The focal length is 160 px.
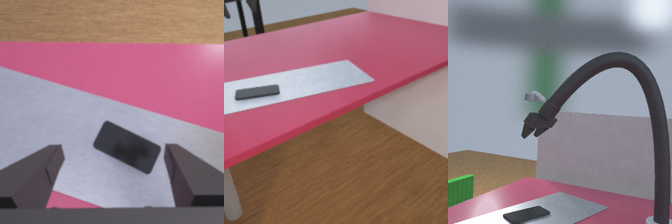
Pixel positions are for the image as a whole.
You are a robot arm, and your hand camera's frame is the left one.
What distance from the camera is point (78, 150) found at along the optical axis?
36.5cm

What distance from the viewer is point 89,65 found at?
0.402 metres

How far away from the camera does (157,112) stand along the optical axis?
35.7 cm

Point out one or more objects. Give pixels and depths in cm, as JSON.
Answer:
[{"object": "phone", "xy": [127, 147], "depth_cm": 34.2}]

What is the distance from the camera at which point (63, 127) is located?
0.380 m

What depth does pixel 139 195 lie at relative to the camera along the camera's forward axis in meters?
0.328
